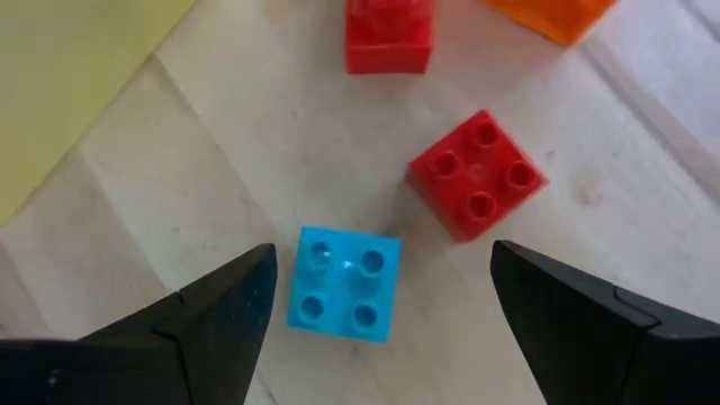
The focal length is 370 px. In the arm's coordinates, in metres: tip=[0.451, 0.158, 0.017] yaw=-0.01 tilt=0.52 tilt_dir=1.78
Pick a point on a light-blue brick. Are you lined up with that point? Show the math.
Light-blue brick: at (340, 282)
Where the gripper would land: (393, 262)
Offset right in the image ≈ -0.016 m
Offset up in the image ≈ -0.006 m
Image right, in the arm's axes = (cos(yaw), sin(yaw)) = (cos(-0.01), sin(-0.01)) = (1.000, -0.010)
Image up, in the arm's axes = (-sin(yaw), cos(yaw)) = (0.010, 1.000)
Move = offset right × image right + offset up × image up = -0.016 × (1.000, -0.010) + (-0.006) × (0.010, 1.000) = (-0.016, -0.006) m
Goal = tip + move = (0.451, 0.158) + (-0.016, -0.006) = (0.435, 0.152) m
Length of the move = √((-0.016)² + (-0.006)²) = 0.017 m
Lined up (within 0.02 m)? 0.017 < 0.02, so yes
